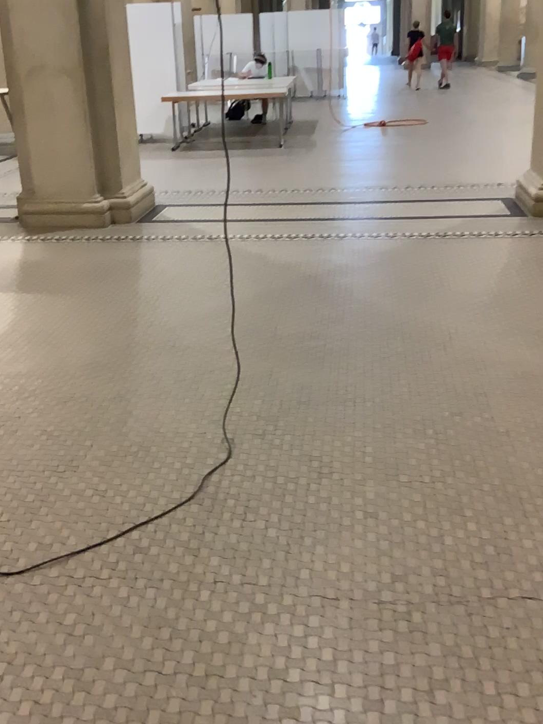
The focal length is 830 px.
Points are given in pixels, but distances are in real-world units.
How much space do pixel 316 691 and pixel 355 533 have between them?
2.18ft

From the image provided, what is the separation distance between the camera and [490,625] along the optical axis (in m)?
2.22

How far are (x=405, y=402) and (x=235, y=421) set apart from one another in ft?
2.35

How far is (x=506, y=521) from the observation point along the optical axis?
2.65 meters

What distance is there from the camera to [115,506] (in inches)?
110

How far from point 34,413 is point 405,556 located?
5.70 feet

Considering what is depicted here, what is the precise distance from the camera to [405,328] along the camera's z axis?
426 centimetres

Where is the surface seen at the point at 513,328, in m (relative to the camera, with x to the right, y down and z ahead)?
(1.22, -0.17, 4.20)

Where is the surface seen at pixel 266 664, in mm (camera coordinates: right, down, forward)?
(-14, 752, 2113)

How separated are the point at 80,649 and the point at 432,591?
0.96m

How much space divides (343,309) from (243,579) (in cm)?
238

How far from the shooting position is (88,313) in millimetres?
4646

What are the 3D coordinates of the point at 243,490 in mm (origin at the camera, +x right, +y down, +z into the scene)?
(-98, 440, 2864)

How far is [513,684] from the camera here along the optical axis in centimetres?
203

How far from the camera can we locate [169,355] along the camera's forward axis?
4.01m

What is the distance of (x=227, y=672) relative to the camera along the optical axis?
2.09m

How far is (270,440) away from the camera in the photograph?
3196mm
